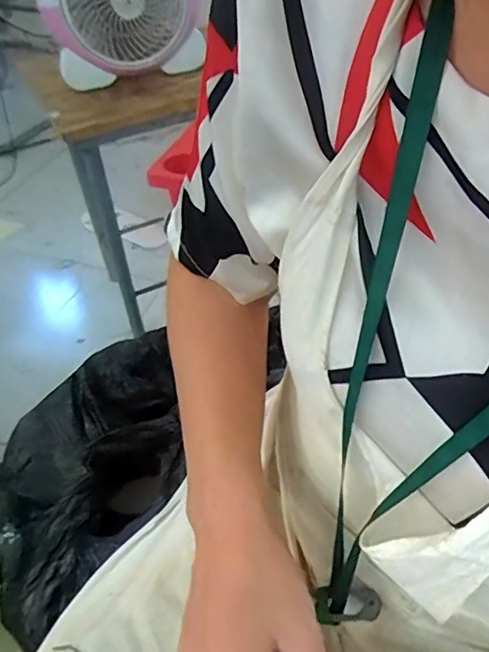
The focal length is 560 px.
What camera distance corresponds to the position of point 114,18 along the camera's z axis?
2.763 ft

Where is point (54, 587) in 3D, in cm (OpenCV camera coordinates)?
(-21.0, 28.8, 66.0)

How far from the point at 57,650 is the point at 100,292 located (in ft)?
3.41

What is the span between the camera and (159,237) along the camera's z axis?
1.41 meters

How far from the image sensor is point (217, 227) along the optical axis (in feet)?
1.19

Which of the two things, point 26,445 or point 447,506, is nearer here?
point 447,506

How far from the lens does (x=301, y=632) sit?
1.032 feet

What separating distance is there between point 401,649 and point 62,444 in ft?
1.97

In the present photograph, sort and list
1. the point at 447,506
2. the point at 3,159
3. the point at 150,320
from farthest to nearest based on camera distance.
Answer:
the point at 3,159, the point at 150,320, the point at 447,506

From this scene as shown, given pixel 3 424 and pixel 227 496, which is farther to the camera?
pixel 3 424

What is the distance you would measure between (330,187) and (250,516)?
196 millimetres

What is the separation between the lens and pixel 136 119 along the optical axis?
2.903 feet

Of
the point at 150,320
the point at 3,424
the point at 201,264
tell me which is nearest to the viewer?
the point at 201,264

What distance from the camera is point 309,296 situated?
0.887 feet

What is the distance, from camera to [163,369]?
93.8 centimetres

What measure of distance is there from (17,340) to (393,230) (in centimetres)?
123.8

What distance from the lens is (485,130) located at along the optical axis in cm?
18.5

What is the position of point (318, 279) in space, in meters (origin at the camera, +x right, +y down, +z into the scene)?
(0.035, -0.022, 0.262)

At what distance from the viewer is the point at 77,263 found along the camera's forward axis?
56.10 inches

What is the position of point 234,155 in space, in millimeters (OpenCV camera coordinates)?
(-5, -92, 298)

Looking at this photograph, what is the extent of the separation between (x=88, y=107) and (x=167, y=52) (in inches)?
6.65

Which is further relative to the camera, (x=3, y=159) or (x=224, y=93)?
(x=3, y=159)

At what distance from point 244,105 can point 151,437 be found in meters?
0.57
